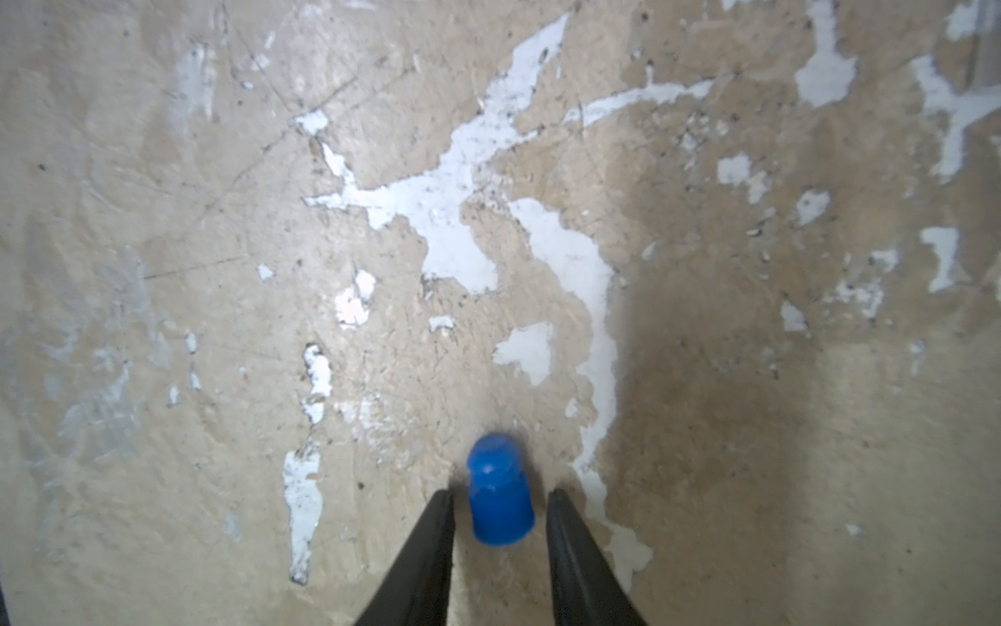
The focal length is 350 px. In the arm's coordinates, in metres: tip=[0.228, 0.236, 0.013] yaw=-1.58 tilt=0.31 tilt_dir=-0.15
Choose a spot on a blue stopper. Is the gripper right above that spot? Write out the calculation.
Blue stopper: at (499, 498)
Spot straight below the gripper: (500, 512)
Error right in the picture ~ 0.000 m
Error up in the picture ~ 0.009 m
Picture right, in the arm's axes = (cos(yaw), sin(yaw)) = (cos(-1.58), sin(-1.58)) = (-0.009, -1.000)
Picture up, in the arm's axes = (-sin(yaw), cos(yaw)) = (1.000, -0.009)
Move = error right * picture right + error up * picture up = 0.000 * (-0.009, -1.000) + 0.009 * (1.000, -0.009) = (0.009, 0.000) m
Goal = tip + move = (0.228, 0.236) + (0.009, 0.000) = (0.237, 0.236) m
Distance to move = sqrt(0.009**2 + 0.000**2) = 0.009 m
Lined up (within 0.02 m)? 0.009 < 0.02, so yes
